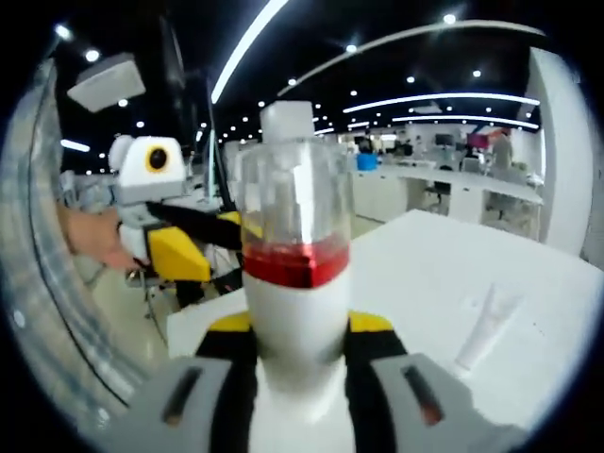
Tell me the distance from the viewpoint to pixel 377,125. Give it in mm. About 5718 mm
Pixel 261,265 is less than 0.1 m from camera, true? Yes
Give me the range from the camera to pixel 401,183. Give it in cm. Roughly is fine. About 237 cm
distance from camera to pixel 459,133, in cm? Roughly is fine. About 376 cm
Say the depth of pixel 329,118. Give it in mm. About 5572 mm
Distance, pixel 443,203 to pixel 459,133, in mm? About 3145 mm
